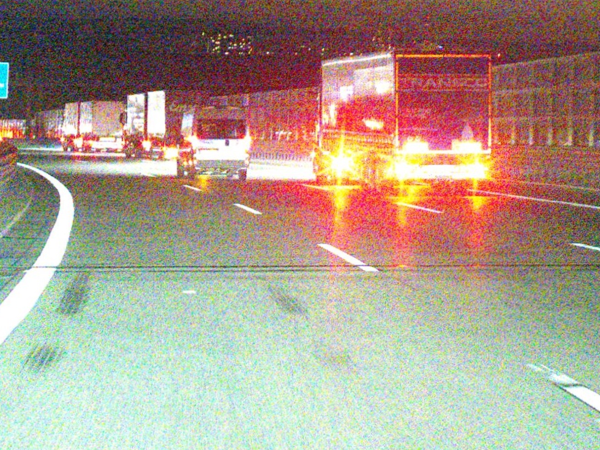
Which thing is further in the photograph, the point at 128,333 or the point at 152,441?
the point at 128,333

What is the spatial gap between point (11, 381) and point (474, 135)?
132ft

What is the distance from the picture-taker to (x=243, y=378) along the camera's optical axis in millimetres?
14204

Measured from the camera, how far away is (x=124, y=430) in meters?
11.5

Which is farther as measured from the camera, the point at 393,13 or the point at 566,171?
the point at 566,171

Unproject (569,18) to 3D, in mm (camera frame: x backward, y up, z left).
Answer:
(-53051, 5166, -6797)

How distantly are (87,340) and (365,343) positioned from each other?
2.26 metres

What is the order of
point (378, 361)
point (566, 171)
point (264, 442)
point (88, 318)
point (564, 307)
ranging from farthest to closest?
point (566, 171), point (564, 307), point (88, 318), point (378, 361), point (264, 442)

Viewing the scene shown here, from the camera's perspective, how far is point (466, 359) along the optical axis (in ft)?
50.5

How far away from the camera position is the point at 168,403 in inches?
500

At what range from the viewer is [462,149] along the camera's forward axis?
53.4m

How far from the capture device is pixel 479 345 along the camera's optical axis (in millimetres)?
16612

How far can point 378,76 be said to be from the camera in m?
59.8

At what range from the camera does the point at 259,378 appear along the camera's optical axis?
14.2 m

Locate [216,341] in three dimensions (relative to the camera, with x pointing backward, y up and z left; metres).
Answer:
(-16.93, -0.94, 0.68)

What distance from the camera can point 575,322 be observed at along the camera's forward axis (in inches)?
746

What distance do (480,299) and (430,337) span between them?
4.14m

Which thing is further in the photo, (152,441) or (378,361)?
(378,361)

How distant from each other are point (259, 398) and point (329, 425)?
1.44 meters

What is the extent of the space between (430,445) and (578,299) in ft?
35.5

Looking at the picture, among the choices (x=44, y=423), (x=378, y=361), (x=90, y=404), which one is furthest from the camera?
(x=378, y=361)

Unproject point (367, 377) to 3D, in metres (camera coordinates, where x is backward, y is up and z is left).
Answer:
(-14.28, -1.02, -0.45)

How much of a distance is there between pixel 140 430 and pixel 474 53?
1672 inches
